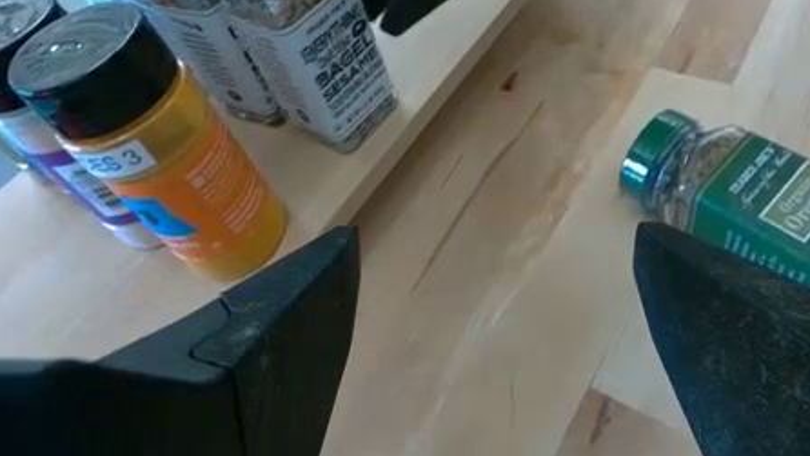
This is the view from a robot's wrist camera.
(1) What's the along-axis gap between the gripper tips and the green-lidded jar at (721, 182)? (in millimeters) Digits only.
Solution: 110
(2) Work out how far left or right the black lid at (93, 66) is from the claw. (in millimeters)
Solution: 110 left
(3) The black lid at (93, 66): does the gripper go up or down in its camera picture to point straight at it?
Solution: up
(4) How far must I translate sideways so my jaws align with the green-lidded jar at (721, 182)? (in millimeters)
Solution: 98 right
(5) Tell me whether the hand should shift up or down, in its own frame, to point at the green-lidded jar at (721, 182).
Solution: down
